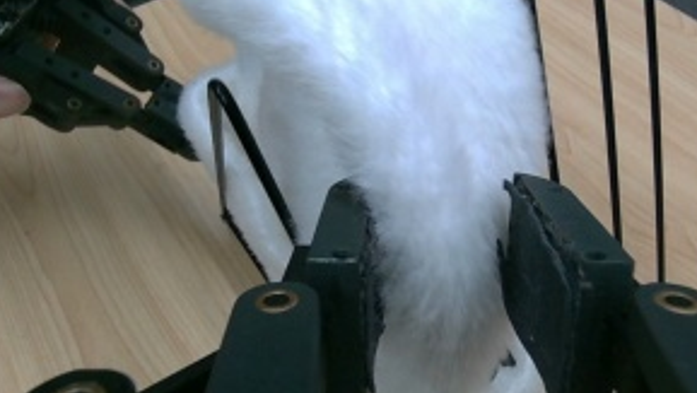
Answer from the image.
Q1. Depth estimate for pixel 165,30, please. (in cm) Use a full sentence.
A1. Pixel 165,30 appears at a camera distance of 42.0 centimetres.

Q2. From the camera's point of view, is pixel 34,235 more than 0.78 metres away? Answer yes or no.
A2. no

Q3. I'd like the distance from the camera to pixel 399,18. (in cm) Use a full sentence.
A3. The distance between the lens and pixel 399,18 is 12.7 centimetres.

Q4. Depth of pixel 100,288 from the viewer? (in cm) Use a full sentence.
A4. The depth of pixel 100,288 is 29.5 centimetres.

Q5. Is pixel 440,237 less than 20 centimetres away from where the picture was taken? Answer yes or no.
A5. yes

